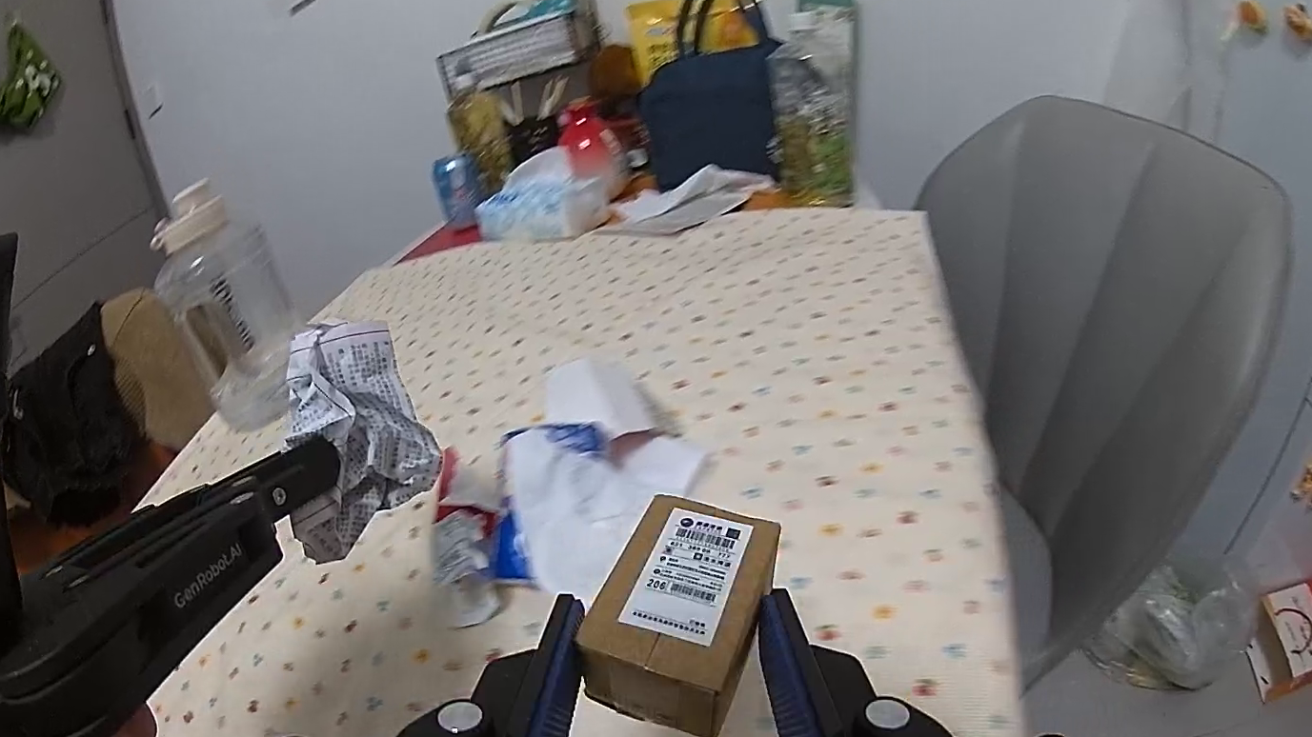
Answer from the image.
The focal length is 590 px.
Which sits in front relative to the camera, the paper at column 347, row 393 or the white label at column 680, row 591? the white label
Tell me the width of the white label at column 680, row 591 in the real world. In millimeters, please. about 18 mm
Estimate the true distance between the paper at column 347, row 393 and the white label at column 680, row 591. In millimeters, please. about 148 mm
